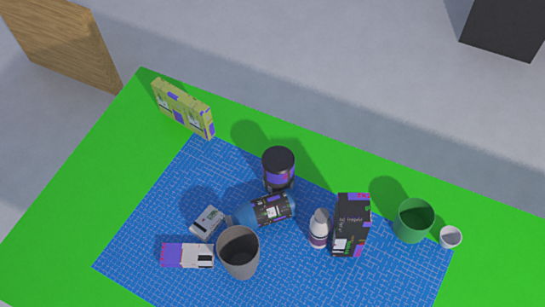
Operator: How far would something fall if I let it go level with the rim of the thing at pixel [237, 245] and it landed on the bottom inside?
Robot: 119 mm.
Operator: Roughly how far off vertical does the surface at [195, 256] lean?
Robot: 90°.
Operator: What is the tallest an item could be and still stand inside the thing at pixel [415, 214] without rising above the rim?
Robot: 71 mm.
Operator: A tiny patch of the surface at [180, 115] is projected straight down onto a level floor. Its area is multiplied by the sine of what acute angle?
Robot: 0°.
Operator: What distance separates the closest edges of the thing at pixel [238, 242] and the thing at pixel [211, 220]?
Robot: 68 mm.
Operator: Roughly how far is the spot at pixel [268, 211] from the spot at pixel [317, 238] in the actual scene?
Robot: 120 mm.
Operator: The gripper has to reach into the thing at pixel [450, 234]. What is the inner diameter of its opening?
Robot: 42 mm.
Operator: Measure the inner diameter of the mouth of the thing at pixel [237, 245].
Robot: 81 mm.
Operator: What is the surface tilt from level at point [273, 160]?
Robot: 0°.
